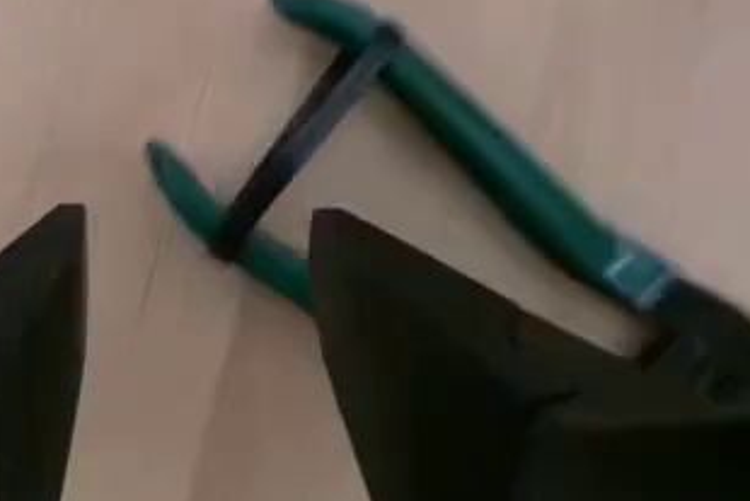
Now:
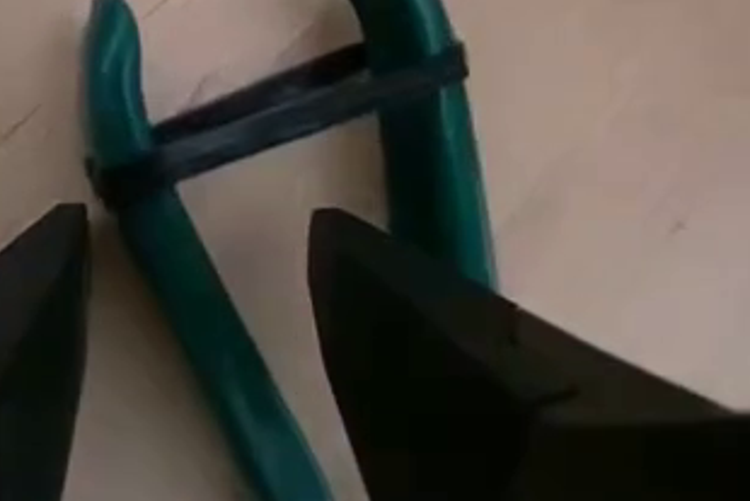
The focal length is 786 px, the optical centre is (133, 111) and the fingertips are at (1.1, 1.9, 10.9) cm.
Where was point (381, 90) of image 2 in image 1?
[348, 82]
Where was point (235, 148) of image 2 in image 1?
[277, 175]
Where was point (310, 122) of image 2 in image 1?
[322, 129]
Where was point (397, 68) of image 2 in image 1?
[356, 61]
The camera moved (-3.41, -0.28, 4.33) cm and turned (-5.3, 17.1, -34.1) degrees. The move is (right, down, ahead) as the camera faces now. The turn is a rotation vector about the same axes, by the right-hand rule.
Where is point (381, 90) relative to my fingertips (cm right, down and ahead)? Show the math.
Match in image 1: (348, 82)
Lens distortion: small
Corrected for the turn = (348, 82) rotated by (5.3, -17.1, 34.1) degrees = (122, 70)
Disparity in x = 122 - 381 = -259 px
Pixels from centre = 122 - 133 = -11 px
Depth = (focal length * move right - pixels from centre * move ahead) / disparity = (786 * (-3.41) - (-11) * 4.33) / (-259) = (-2680.26 - (-47.63)) / (-259) = -2632.63 / (-259) = 10.2 cm
Right of the camera = (x - centre x) * depth / focal length = (381 - 133) * 10.2 / 786 = 3.2 cm
Down from the camera = (y - centre y) * depth / focal length = (90 - 111) * 10.2 / 786 = -0.3 cm
Offset = (right, down, depth) - fingertips = (3.2, -0.3, 10.2) - (1.1, 1.9, 10.9) = (2.1, -2.2, -0.7) cm
Would closing now pinch that exact spot? no
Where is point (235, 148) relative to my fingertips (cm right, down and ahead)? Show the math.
Match in image 1: (277, 175)
Lens distortion: small
Corrected for the turn = (277, 175) rotated by (5.3, -17.1, 34.1) degrees = (15, 107)
Disparity in x = 15 - 235 = -220 px
Pixels from centre = 15 - 133 = -118 px
Depth = (focal length * move right - pixels from centre * move ahead) / disparity = (786 * (-3.41) - (-118) * 4.33) / (-220) = (-2680.26 - (-510.94)) / (-220) = -2169.32 / (-220) = 9.9 cm
Right of the camera = (x - centre x) * depth / focal length = (235 - 133) * 9.9 / 786 = 1.3 cm
Down from the camera = (y - centre y) * depth / focal length = (148 - 111) * 9.9 / 786 = 0.5 cm
Offset = (right, down, depth) - fingertips = (1.3, 0.5, 9.9) - (1.1, 1.9, 10.9) = (0.2, -1.4, -1.0) cm
Would closing now pinch that exact spot? maybe
